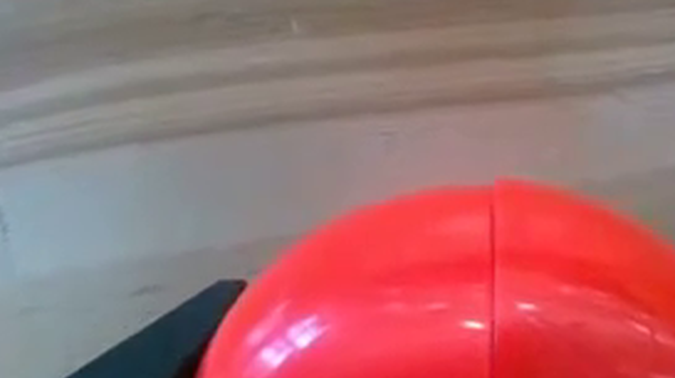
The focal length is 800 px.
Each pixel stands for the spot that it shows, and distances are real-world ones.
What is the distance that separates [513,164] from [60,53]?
0.071 meters

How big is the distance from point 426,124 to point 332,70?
16 mm

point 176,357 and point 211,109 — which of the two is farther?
point 211,109

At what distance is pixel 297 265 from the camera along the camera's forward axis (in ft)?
0.258

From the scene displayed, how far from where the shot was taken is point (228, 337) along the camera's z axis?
7.8 cm

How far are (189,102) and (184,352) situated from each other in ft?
0.164

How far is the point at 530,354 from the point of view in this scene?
66mm

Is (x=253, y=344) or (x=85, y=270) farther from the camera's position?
(x=85, y=270)

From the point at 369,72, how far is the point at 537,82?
0.98 inches

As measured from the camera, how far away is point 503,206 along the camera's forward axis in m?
0.077

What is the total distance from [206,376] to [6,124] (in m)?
0.069

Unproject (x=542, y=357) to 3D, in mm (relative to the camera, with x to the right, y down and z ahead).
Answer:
(17, 14, 66)

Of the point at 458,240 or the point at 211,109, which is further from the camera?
the point at 211,109

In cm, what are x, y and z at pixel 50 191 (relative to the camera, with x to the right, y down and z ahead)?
(-4.4, 0.0, 12.8)

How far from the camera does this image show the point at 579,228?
2.92 inches

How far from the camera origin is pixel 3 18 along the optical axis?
0.125m

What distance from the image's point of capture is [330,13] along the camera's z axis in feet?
0.389

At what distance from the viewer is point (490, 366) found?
67mm

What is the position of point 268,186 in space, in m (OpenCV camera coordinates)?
(-0.010, 0.000, 0.124)

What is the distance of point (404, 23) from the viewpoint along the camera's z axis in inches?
4.62

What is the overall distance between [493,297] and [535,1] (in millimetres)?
61
